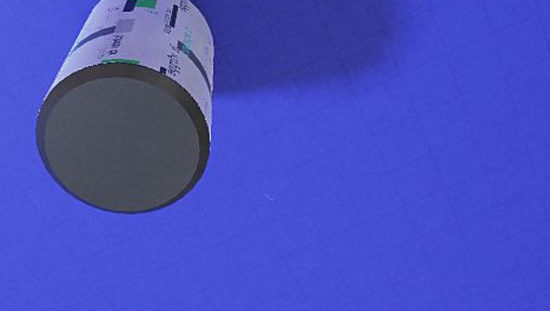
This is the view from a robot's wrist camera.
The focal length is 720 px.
* **pixel (159, 68) depth (from camera):** 279 millimetres
* **closer to viewer pixel (348, 225) vs the can at pixel (132, 104):** the can at pixel (132, 104)
* **real distance the can at pixel (132, 104) to pixel (264, 271):** 217 millimetres
* **pixel (264, 271) z-depth:** 467 millimetres
* **pixel (85, 17) distance from lens:** 385 millimetres
* **pixel (373, 185) distance from pixel (85, 17):** 191 millimetres
